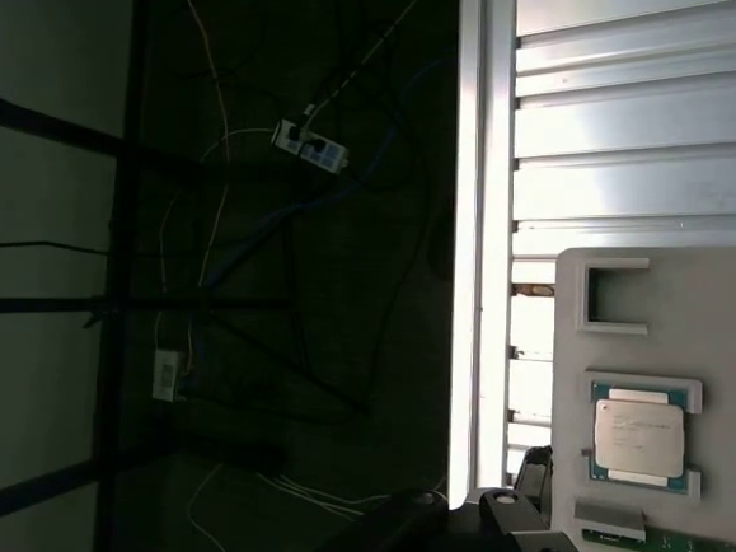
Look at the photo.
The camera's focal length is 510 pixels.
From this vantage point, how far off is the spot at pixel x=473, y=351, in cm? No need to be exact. 32 centimeters
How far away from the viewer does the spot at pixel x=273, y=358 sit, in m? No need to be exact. 1.49 meters
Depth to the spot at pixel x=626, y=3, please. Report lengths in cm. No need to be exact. 29 centimeters
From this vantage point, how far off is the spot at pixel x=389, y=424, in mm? 1269 millimeters
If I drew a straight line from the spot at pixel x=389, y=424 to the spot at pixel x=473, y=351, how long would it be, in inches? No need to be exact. 40 inches
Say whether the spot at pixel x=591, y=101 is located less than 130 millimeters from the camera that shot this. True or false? false
